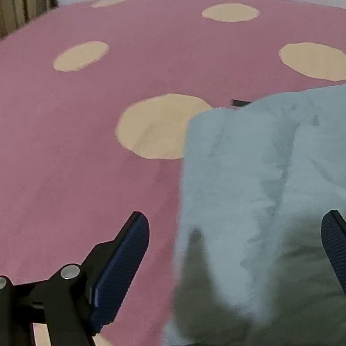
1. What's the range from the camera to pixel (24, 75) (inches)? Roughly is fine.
18 in
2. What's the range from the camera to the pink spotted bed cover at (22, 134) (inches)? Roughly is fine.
13 in
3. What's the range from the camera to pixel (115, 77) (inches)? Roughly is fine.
15 in
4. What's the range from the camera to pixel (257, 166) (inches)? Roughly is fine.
8 in
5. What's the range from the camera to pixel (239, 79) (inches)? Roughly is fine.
14 in
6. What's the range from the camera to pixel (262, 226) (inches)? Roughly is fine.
7 in
